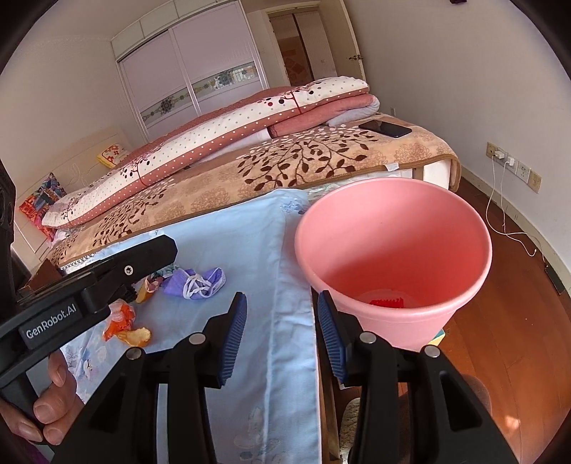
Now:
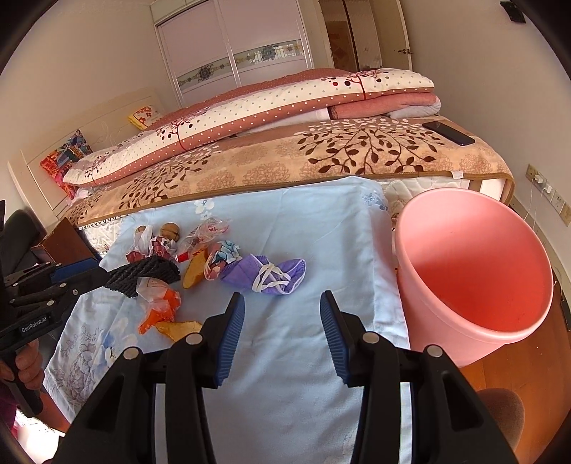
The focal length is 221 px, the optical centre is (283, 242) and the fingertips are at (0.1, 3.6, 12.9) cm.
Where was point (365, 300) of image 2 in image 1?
[268, 295]
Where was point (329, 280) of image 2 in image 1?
[244, 283]
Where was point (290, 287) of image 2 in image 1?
[209, 291]
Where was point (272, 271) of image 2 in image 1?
[196, 280]
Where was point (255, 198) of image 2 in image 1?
[195, 222]
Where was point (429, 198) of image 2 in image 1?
[345, 194]
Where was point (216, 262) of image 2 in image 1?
[154, 277]
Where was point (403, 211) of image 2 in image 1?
[312, 211]
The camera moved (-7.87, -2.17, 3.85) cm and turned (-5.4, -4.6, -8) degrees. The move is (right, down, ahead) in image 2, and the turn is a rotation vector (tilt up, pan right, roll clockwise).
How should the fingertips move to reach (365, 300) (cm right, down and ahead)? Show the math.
Same point in image 1: (268, 295)
Lens distortion: too large to triangulate
Depth: about 18.8 cm
Right of the camera: about 7.6 cm
Down from the camera: about 5.3 cm
From the fingertips = (right, down, depth) - fingertips = (7.6, 5.3, 18.8) - (0.1, 3.6, 12.9) = (7.5, 1.7, 5.9) cm
Is that point where the fingertips would close? no
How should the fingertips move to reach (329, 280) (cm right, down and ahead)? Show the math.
Same point in image 1: (244, 283)
Lens distortion: small
Without the rotation = (244, 283) rotated by (5.4, 4.6, 8) degrees = (259, 257)
Parallax in x = 259 - 329 = -70 px
Pixels from centre = 259 - 283 = -24 px
Depth = (focal length * move right - pixels from centre * move ahead) / parallax = (221 * (-7.87) - (-24) * 3.85) / (-70) = (-1739.27 - (-92.4)) / (-70) = -1646.87 / (-70) = 23.5 cm
Right of the camera = (x - centre x) * depth / focal length = (329 - 283) * 23.5 / 221 = 4.9 cm
Down from the camera = (y - centre y) * depth / focal length = (280 - 242) * 23.5 / 221 = 4.0 cm
From the fingertips = (right, down, depth) - fingertips = (4.9, 4.0, 23.5) - (0.1, 3.6, 12.9) = (4.8, 0.4, 10.6) cm
Is that point where the fingertips would close? no
